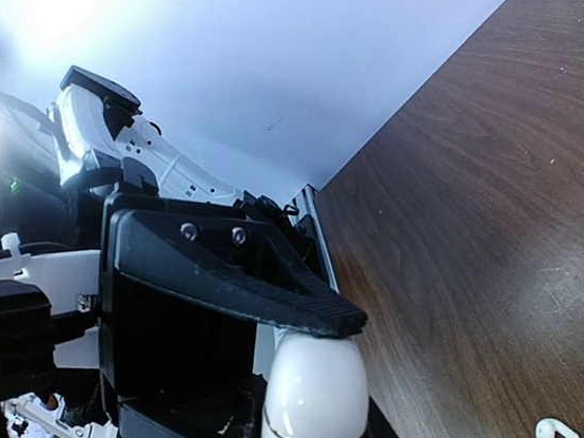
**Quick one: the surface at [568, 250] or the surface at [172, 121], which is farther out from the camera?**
surface at [172, 121]

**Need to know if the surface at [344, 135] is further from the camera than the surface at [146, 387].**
Yes.

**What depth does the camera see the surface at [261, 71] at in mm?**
624

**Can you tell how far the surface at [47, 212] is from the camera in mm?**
158

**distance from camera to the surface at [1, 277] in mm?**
95

